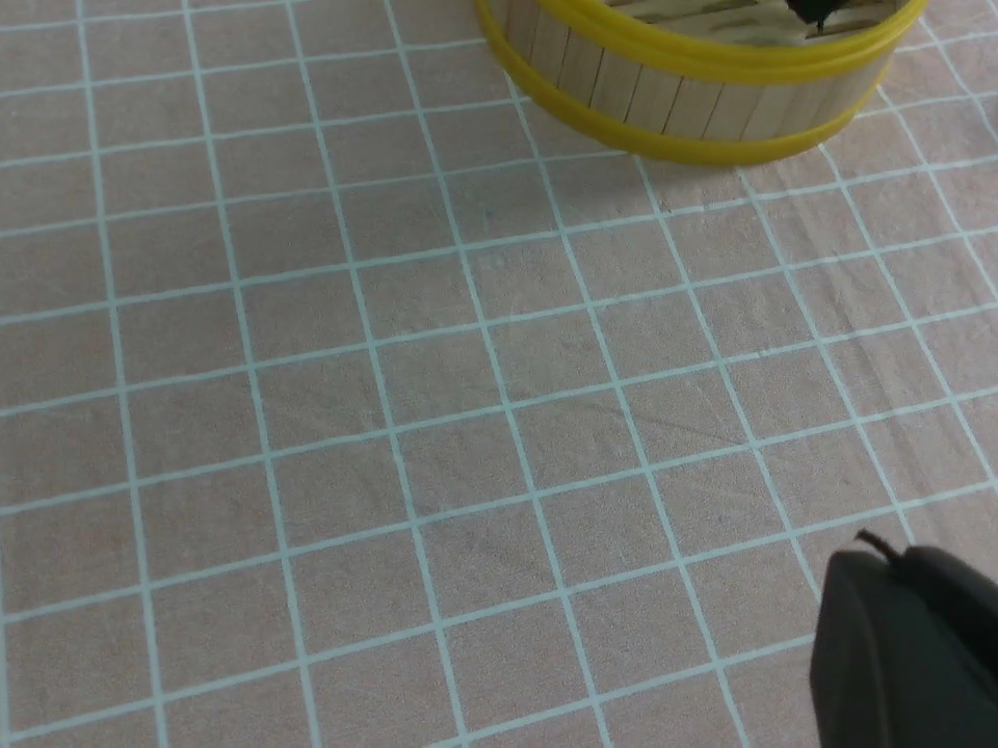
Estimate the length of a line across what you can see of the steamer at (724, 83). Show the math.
Actual span ~ 17.8 cm
Edges: (516, 83), (880, 83)
Span in the image = 880 - 516 = 364 px
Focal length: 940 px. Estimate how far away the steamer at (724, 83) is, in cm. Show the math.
Distance from the camera = focal length * actual span / span in the image = 940 * 17.8 / 364 = 46.0 cm
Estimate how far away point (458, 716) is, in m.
0.326
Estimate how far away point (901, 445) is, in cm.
40.7
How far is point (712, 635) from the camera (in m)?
0.354
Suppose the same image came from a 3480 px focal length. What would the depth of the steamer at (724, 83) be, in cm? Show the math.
Distance from the camera = focal length * actual span / span in the image = 3480 * 17.8 / 364 = 170.2 cm
